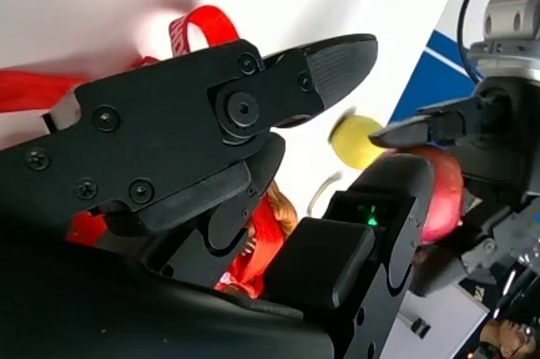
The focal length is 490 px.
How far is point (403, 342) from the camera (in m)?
1.700
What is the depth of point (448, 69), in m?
1.159
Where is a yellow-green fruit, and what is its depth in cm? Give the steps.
Position in the image: (351, 143)
Edge pixels: (339, 158), (376, 121)
Size in pixels = √((376 − 339)² + (158 − 121)²) = 52 px
True size ≈ 5.7 cm
Depth = focal length × true size / size in pixels = 490 × 5.7 / 52 = 53.7 cm
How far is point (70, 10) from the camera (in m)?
0.189
